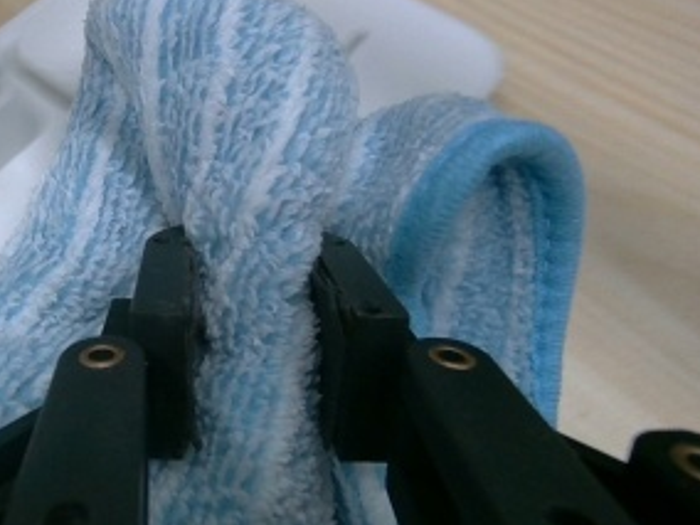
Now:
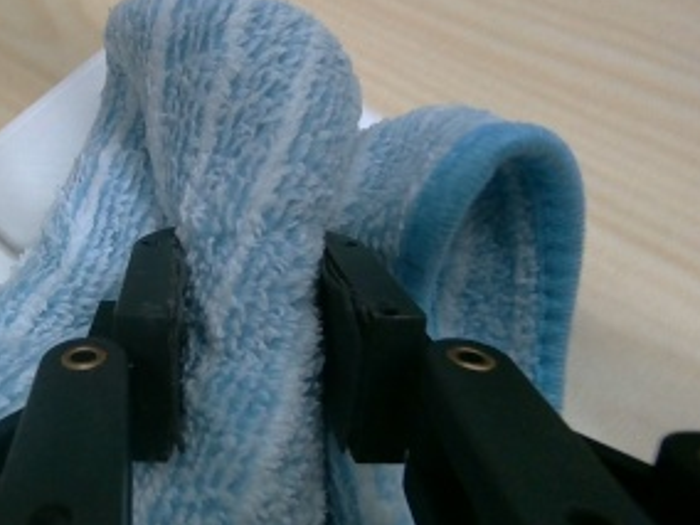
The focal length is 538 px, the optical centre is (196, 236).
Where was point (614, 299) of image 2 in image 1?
[634, 166]
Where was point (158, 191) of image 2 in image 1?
moved
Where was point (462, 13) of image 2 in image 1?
out of view
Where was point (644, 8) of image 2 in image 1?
out of view
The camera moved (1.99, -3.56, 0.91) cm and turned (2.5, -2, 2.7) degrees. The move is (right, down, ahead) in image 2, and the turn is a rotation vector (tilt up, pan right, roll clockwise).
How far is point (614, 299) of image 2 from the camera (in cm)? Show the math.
In image 1: (634, 166)
Lens distortion: small
Without the rotation = (634, 166) rotated by (-2.5, 2, -2.7) degrees = (660, 167)
Disparity in y = 167 − 299 = -132 px
Pixels from centre = 167 − 236 = -69 px
Depth = (focal length × move down − pixels from centre × move ahead) ÷ disparity = (538 × (-3.56) − (-69) × 0.91) ÷ (-132) = (-1915.28 − (-62.79)) ÷ (-132) = -1852.49 ÷ (-132) = 14.0 cm
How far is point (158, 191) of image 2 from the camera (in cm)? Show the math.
In image 1: it moved, so can't triangulate
Depth ≈ 10.2 cm
